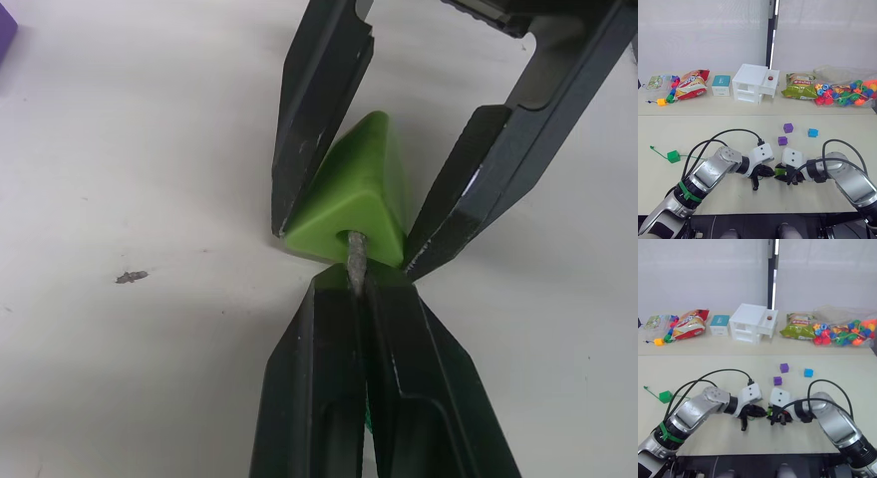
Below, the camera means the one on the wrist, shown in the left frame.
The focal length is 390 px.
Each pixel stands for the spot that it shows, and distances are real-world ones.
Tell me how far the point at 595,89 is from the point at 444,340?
0.195ft

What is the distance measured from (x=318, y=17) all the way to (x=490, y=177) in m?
0.050

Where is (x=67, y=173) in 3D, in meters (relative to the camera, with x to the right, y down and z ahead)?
(-0.067, -0.017, 0.104)

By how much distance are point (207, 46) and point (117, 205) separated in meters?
0.064

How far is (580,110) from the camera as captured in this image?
7.9 cm

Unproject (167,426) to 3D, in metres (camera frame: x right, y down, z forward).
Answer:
(-0.031, 0.040, 0.082)

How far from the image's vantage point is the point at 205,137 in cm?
11.5

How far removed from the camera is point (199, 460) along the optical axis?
8.0cm

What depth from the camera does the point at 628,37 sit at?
2.96 inches

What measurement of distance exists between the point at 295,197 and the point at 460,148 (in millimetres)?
41

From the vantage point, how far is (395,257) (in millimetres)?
96

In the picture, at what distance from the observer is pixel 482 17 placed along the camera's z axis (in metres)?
0.093

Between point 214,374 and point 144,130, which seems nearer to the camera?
point 214,374

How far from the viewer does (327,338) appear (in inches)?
2.57

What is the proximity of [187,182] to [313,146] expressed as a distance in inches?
1.68

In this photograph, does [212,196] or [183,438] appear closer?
[183,438]

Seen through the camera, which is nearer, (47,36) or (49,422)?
(49,422)

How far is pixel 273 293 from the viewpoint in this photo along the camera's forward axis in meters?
0.098

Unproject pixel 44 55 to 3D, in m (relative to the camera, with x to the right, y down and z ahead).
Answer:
(-0.085, -0.057, 0.121)

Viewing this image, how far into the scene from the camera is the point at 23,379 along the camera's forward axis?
82 millimetres
